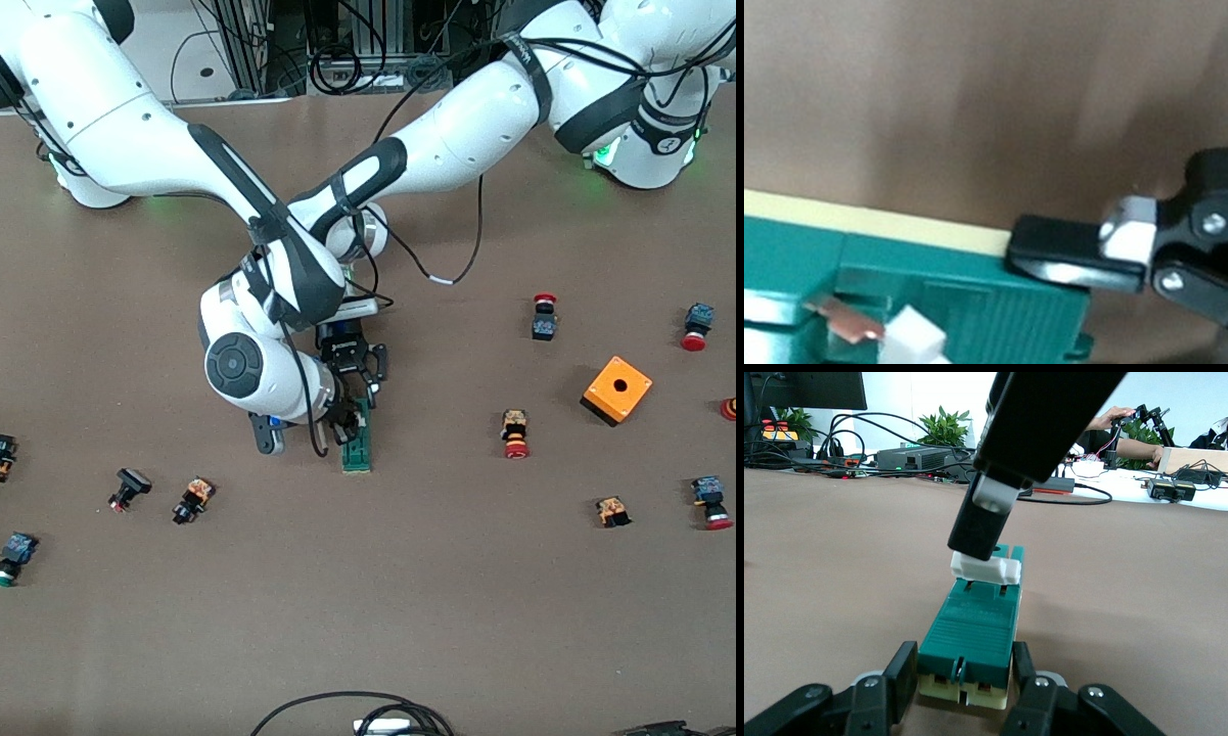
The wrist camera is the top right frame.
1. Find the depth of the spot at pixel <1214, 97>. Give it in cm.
19.4 cm.
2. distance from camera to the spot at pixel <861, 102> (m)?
0.188 m.
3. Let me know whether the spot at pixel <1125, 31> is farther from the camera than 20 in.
No.
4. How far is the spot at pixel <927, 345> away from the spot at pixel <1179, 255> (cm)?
6.6 cm.
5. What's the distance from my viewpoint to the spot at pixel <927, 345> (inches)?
6.0 in.
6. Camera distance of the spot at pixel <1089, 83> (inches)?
7.5 in.
